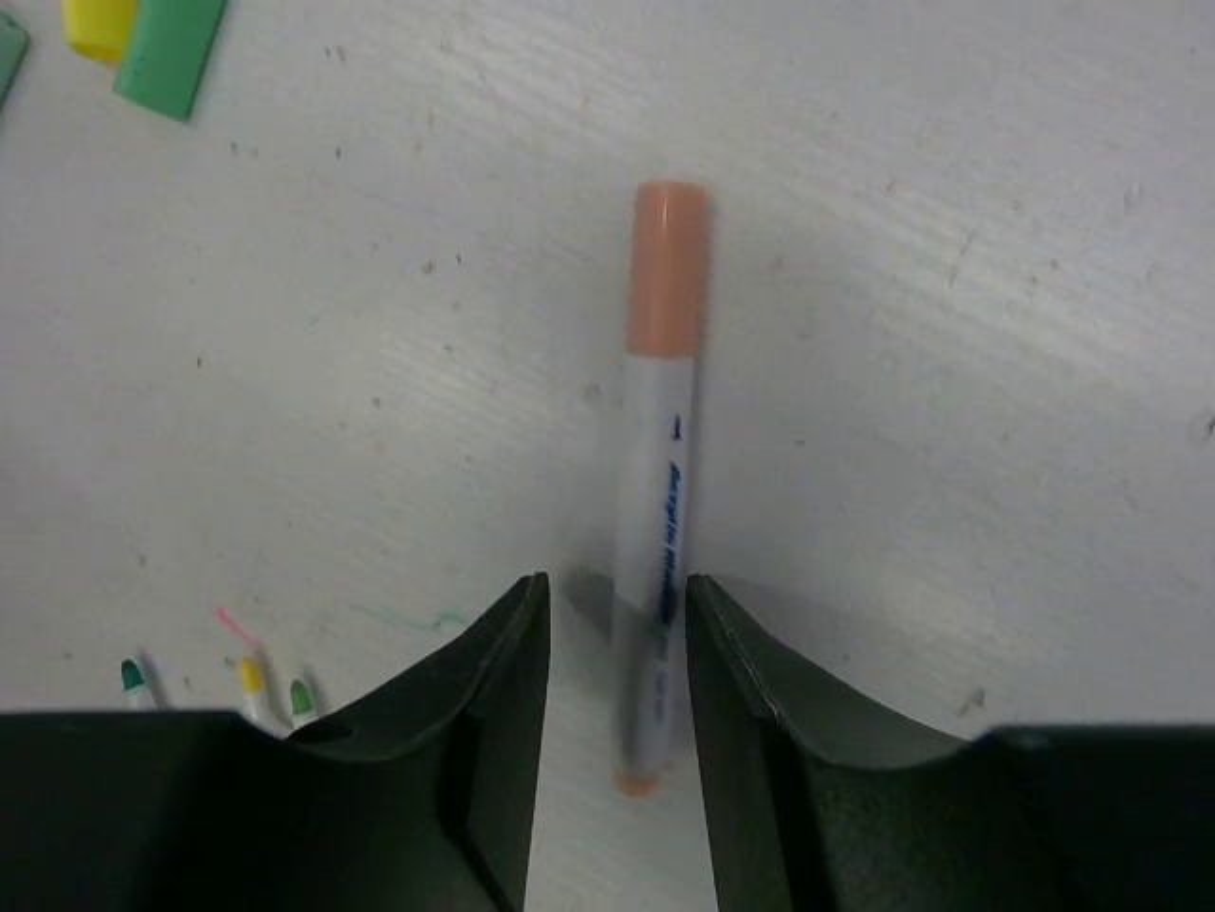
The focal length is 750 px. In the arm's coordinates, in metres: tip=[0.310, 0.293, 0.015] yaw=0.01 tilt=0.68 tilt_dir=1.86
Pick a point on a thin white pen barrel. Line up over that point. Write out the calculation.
Thin white pen barrel: at (648, 580)
Spot straight below the gripper: (615, 557)
Error right in the image ≈ 0.007 m
Error up in the image ≈ -0.003 m
Image right, in the arm's axes = (cos(yaw), sin(yaw)) = (cos(0.01), sin(0.01)) = (1.000, 0.010)
Image up, in the arm's axes = (-sin(yaw), cos(yaw)) = (-0.010, 1.000)
Move = error right × image right + error up × image up = 0.007 × (1.000, 0.010) + (-0.003) × (-0.010, 1.000) = (0.007, -0.003) m
Target = tip + move = (0.310, 0.293) + (0.007, -0.003) = (0.317, 0.290) m
Length of the move = √(0.007² + (-0.003)²) = 0.008 m
Lined up to begin with (within 0.02 m)? 0.008 < 0.02, so yes
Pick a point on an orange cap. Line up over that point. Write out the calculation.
Orange cap: at (672, 209)
Spot straight below the gripper: (615, 557)
Error right in the image ≈ 0.011 m
Error up in the image ≈ 0.066 m
Image right, in the arm's axes = (cos(yaw), sin(yaw)) = (cos(0.01), sin(0.01)) = (1.000, 0.010)
Image up, in the arm's axes = (-sin(yaw), cos(yaw)) = (-0.010, 1.000)
Move = error right × image right + error up × image up = 0.011 × (1.000, 0.010) + 0.066 × (-0.010, 1.000) = (0.010, 0.066) m
Target = tip + move = (0.310, 0.293) + (0.010, 0.066) = (0.320, 0.359) m
Length of the move = √(0.010² + 0.066²) = 0.067 m
Lined up to begin with (within 0.02 m)? 0.067 ≥ 0.02, so no
